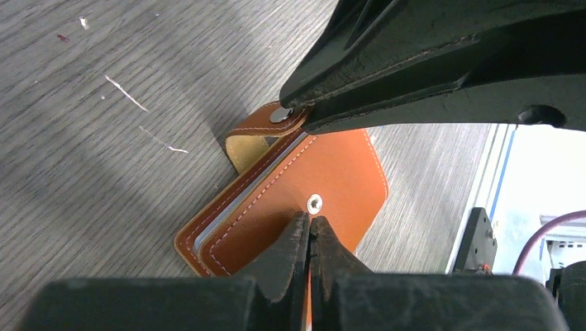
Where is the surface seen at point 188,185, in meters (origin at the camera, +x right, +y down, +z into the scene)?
(-0.041, 0.008, 0.144)

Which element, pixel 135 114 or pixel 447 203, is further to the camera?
pixel 447 203

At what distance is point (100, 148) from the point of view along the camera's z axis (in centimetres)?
12.2

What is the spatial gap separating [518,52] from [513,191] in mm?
482

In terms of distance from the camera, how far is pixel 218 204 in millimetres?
142

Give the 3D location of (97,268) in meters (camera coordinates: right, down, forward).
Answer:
(-0.064, 0.034, 0.120)

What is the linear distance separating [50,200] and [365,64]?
10.2cm

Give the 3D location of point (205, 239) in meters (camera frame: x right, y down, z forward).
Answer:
(-0.030, 0.026, 0.124)

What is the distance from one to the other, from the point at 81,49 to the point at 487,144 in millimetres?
420

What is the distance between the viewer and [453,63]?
8.5cm

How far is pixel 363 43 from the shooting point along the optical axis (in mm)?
91

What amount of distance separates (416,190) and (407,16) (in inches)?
8.83

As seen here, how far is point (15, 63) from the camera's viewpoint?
10.8 centimetres

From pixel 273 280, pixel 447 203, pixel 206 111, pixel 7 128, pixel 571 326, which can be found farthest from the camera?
pixel 447 203

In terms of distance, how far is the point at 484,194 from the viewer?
0.396 metres

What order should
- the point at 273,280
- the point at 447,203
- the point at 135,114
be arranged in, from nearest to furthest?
the point at 273,280 < the point at 135,114 < the point at 447,203

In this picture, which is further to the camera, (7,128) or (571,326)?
(571,326)

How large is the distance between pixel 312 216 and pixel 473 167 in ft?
0.952

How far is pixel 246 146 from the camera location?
0.150 m

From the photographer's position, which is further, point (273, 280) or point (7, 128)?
point (7, 128)

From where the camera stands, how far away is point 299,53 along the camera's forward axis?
193 mm

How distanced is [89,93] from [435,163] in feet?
0.885

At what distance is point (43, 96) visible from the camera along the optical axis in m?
0.112
